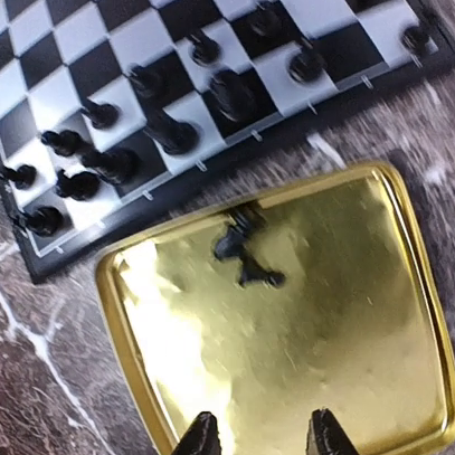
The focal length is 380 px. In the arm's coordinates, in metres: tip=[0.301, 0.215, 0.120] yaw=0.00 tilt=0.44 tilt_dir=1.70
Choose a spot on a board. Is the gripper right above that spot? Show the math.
Board: pixel (57, 37)
Where the gripper would land: (277, 328)
Gap right in the image ≈ -0.132 m
Gap up in the image ≈ 0.175 m
Image right, in the arm's axes = (cos(yaw), sin(yaw)) = (cos(0.00), sin(0.00)) = (1.000, 0.000)
Image up, in the arm's axes = (-sin(yaw), cos(yaw)) = (0.000, 1.000)
Move = gap right * image right + gap up * image up = -0.132 * (1.000, 0.000) + 0.175 * (0.000, 1.000) = (-0.132, 0.175) m
New position = tip + move = (0.301, 0.215) + (-0.132, 0.175) = (0.169, 0.390) m
Length of the move = sqrt((-0.132)^2 + 0.175^2) = 0.219 m
Lined up (within 0.02 m)? 0.219 >= 0.02, so no
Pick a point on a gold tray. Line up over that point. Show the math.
Gold tray: pixel (348, 339)
Where the gripper would land: (277, 328)
Gap right in the image ≈ 0.039 m
Gap up in the image ≈ -0.007 m
Image right, in the arm's axes = (cos(yaw), sin(yaw)) = (cos(0.00), sin(0.00)) = (1.000, 0.000)
Image up, in the arm's axes = (-sin(yaw), cos(yaw)) = (0.000, 1.000)
Move = gap right * image right + gap up * image up = 0.039 * (1.000, 0.000) + (-0.007) * (0.000, 1.000) = (0.039, -0.007) m
New position = tip + move = (0.301, 0.215) + (0.039, -0.007) = (0.340, 0.208) m
Length of the move = sqrt(0.039^2 + (-0.007)^2) = 0.040 m
Already lined up (within 0.02 m)? 0.040 >= 0.02, so no
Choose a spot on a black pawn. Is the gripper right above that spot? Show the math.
Black pawn: pixel (22, 177)
Where the gripper would land: (277, 328)
Gap right in the image ≈ -0.144 m
Gap up in the image ≈ 0.086 m
Image right, in the arm's axes = (cos(yaw), sin(yaw)) = (cos(0.00), sin(0.00)) = (1.000, 0.000)
Image up, in the arm's axes = (-sin(yaw), cos(yaw)) = (0.000, 1.000)
Move = gap right * image right + gap up * image up = -0.144 * (1.000, 0.000) + 0.086 * (0.000, 1.000) = (-0.144, 0.086) m
New position = tip + move = (0.301, 0.215) + (-0.144, 0.086) = (0.157, 0.301) m
Length of the move = sqrt((-0.144)^2 + 0.086^2) = 0.168 m
Lined up (within 0.02 m)? 0.168 >= 0.02, so no
